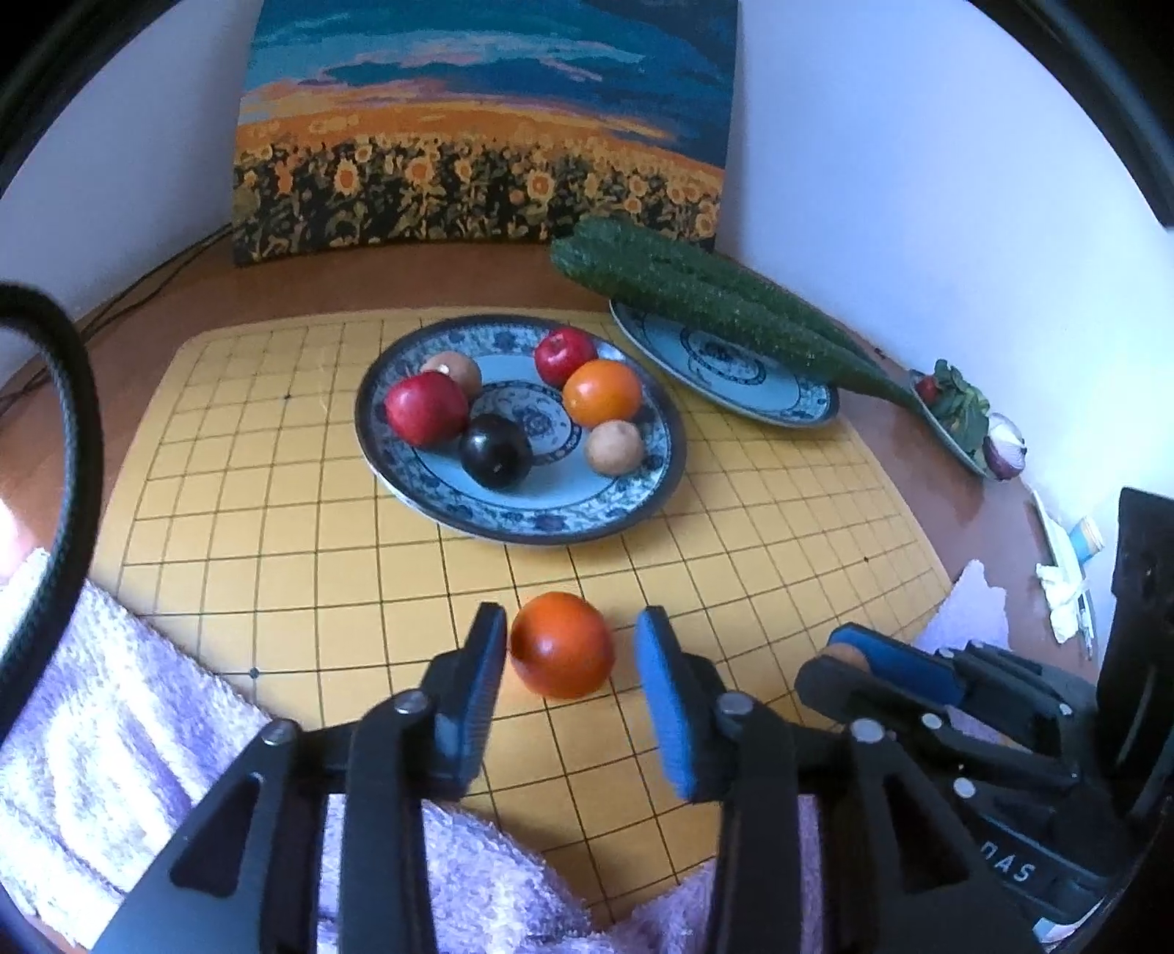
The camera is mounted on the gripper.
**How wide does the hand have to open to take the orange fruit at column 562, row 645?
[A] 10.6 cm
[B] 1.6 cm
[C] 5.7 cm
[D] 3.0 cm**
D

**depth of the sunflower painting at column 484, row 126
[A] 10.1 cm
[B] 20.0 cm
[C] 28.2 cm
[D] 14.2 cm**
C

**What distance separates the orange fruit at column 562, row 645 from the camera?
[A] 11.8 cm
[B] 25.2 cm
[C] 2.6 cm
[D] 5.5 cm**
A

**I'm wondering how far the orange fruit at column 562, row 645 is from the blue-and-white plate at column 513, row 514.
[A] 6.3 cm
[B] 3.9 cm**
A

